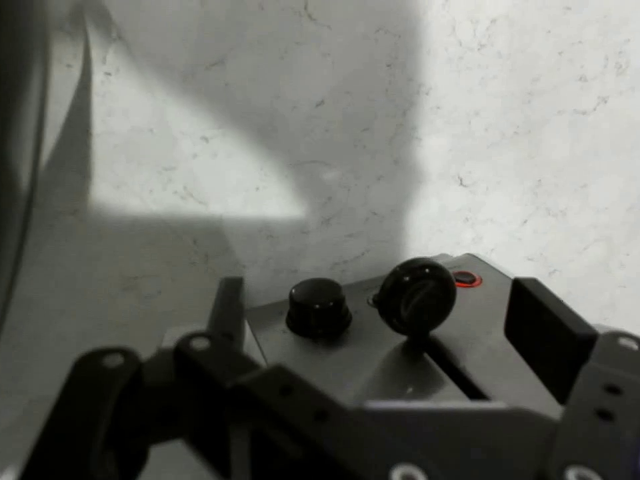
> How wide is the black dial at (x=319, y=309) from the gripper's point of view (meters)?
0.027 m
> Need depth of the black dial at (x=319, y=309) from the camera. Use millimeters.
211 mm
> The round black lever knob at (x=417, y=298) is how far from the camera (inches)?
7.5 in
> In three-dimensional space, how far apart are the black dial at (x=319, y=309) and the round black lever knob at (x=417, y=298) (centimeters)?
4.2 cm
